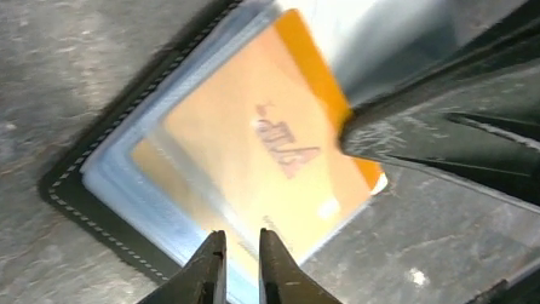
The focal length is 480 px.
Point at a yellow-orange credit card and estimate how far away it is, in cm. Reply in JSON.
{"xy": [246, 154], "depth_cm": 15.7}
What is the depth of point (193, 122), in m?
0.14
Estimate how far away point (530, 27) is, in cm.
14.4
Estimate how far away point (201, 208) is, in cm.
15.6
